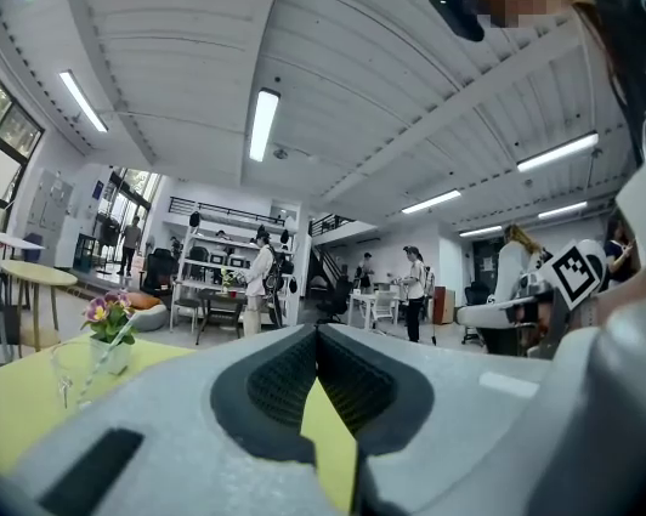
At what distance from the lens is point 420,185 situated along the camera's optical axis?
10.390 ft

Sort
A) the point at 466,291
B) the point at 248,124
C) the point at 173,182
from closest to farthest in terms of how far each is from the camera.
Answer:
the point at 248,124, the point at 466,291, the point at 173,182

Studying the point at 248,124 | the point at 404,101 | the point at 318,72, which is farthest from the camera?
the point at 248,124

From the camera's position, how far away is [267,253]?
229.8 cm

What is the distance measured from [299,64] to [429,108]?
4.898 ft

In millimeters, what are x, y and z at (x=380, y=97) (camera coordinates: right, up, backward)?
(647, 1704, -1497)

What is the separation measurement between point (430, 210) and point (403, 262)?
1.949 metres

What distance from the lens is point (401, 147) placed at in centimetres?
208.2

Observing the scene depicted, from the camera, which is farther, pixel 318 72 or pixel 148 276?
pixel 148 276

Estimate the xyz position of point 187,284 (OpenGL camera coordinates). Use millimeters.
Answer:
(-2027, -452, -2392)

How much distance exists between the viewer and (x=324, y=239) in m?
5.529

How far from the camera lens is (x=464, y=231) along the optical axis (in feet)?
15.144

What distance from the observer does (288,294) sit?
358.0 cm

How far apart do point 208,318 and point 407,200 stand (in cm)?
442.1

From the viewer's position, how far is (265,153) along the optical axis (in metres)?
2.650

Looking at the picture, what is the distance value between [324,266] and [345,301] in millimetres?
1897

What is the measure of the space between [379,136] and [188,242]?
130.21 inches

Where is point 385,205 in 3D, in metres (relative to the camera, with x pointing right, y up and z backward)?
(1.561, 1.272, -4.303)

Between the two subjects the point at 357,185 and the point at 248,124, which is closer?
the point at 248,124

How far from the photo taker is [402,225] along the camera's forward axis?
17.686ft

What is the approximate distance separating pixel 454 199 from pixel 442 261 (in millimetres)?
1862

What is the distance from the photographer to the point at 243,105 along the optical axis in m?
1.449

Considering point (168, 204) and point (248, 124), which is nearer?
point (248, 124)
